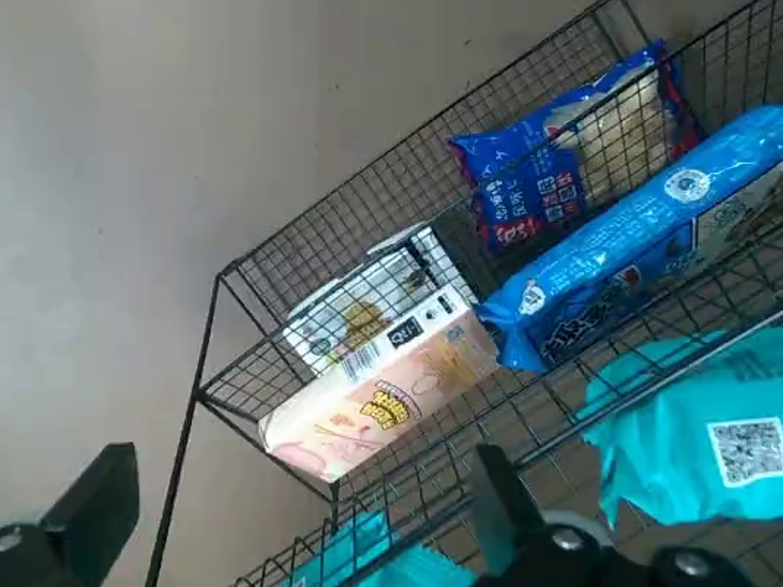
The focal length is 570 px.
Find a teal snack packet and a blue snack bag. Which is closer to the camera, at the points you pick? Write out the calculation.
Teal snack packet: pixel (707, 450), depth ≈ 13.9 cm
Blue snack bag: pixel (662, 234), depth ≈ 31.8 cm
Depths: 13.9 < 31.8
Closer to the camera: teal snack packet
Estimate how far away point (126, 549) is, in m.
0.61
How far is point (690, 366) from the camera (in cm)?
14.4
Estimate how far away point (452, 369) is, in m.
0.37
